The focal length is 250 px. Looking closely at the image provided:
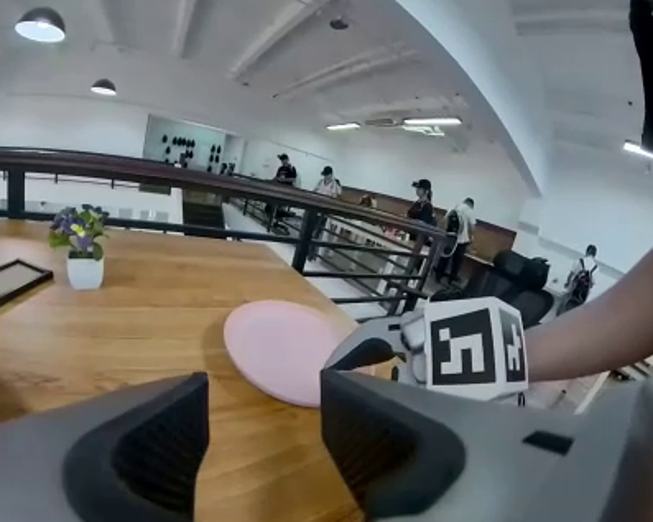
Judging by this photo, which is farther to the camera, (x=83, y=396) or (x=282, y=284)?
(x=282, y=284)

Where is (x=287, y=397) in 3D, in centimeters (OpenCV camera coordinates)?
(-4.2, 16.9, 28.2)

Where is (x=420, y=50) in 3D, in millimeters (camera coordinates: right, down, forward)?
(1443, -2824, 2829)

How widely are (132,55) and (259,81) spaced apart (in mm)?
2859

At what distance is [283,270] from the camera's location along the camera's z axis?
76.8 cm

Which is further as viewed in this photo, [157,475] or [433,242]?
[433,242]

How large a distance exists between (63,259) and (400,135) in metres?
6.32

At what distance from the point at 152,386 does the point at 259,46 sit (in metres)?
5.15

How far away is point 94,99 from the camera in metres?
3.06

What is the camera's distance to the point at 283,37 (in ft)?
10.63

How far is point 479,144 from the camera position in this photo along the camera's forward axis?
4.52 m

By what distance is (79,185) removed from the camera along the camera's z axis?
10.835 feet

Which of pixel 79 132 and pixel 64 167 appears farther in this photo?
pixel 79 132

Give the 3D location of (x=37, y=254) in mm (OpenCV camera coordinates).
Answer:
(-635, -12, 318)

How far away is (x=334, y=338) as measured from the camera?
45.6cm

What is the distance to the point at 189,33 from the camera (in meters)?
3.12

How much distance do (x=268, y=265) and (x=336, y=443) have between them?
0.71 meters

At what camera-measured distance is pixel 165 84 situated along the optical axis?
3798 millimetres

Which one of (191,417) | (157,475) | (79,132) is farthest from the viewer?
(79,132)

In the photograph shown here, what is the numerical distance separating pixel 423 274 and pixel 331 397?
225.0cm

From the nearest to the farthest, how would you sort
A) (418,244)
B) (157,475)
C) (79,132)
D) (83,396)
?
(157,475)
(83,396)
(418,244)
(79,132)

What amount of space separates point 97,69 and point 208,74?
2362 millimetres

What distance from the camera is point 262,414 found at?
0.27 meters
